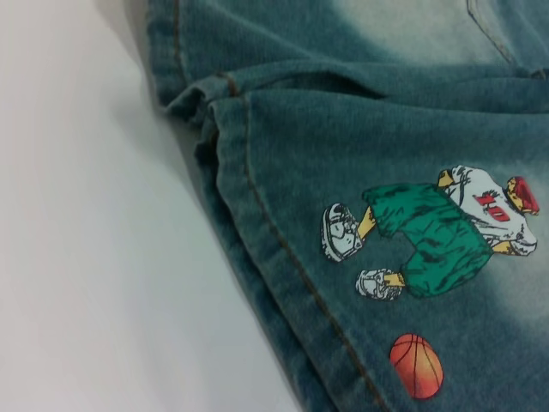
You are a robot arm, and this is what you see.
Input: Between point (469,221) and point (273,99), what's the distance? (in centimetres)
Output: 12.6 centimeters.
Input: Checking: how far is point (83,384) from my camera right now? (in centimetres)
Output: 16.8 centimeters.
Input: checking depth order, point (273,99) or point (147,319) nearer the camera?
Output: Point (147,319).
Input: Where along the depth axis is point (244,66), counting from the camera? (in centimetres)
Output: 24.9 centimeters.
